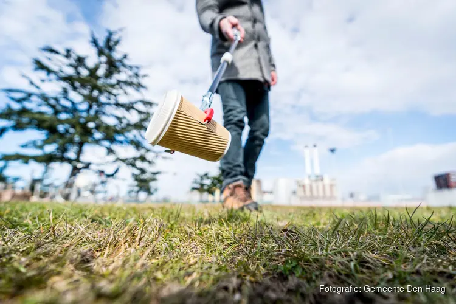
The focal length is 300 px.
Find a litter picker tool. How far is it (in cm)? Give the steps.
Location: (193, 120)
Edge pixels: (172, 152), (240, 36)
Apparent size = √((240 − 172)² + (152 − 36)²) = 134 px
Physical size ≈ 40.4 cm
Depth = focal length × physical size ÷ apparent size = 300 × 40.4 ÷ 134 = 90.4 cm
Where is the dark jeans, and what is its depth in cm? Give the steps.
Location: (235, 124)
Edge pixels: (239, 180), (247, 80)
Apparent size = √((247 − 239)² + (180 − 80)²) = 100 px
Physical size ≈ 52.9 cm
Depth = focal length × physical size ÷ apparent size = 300 × 52.9 ÷ 100 = 158.7 cm
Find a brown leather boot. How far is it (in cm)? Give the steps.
Location: (238, 197)
Edge pixels: (224, 190), (258, 208)
Apparent size = √((258 − 224)² + (208 − 190)²) = 38 px
Physical size ≈ 19.4 cm
Depth = focal length × physical size ÷ apparent size = 300 × 19.4 ÷ 38 = 153.2 cm
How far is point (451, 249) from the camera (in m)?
0.674
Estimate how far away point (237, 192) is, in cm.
152.0
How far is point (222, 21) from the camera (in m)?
1.357
